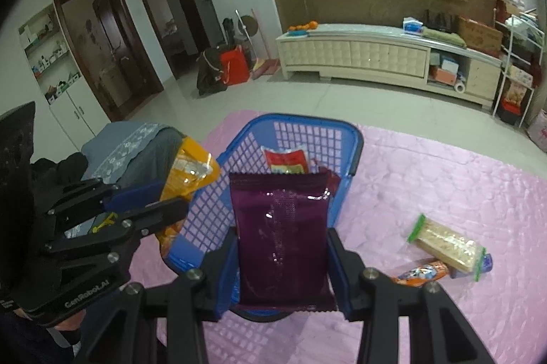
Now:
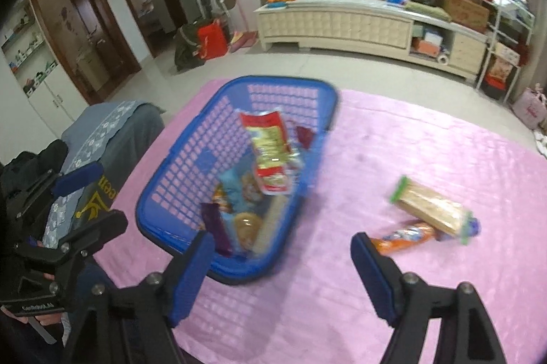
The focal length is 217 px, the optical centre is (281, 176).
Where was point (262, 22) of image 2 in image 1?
[284, 50]
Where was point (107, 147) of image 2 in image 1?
[128, 167]
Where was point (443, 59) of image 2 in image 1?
[459, 87]
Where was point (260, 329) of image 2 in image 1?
[274, 359]
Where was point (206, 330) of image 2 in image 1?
[221, 356]
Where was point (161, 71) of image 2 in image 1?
[183, 94]
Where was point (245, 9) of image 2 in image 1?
[267, 36]
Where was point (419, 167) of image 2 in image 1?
[437, 205]
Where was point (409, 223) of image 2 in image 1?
[424, 262]
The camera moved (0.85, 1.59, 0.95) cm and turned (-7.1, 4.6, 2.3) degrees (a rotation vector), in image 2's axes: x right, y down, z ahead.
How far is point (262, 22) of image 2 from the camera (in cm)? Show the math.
Match in image 1: (284, 50)
Lens distortion: too large to triangulate
Estimated depth ≈ 125.9 cm
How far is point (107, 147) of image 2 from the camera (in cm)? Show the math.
Match in image 1: (128, 167)
Lens distortion: too large to triangulate
Estimated depth ≈ 51.3 cm
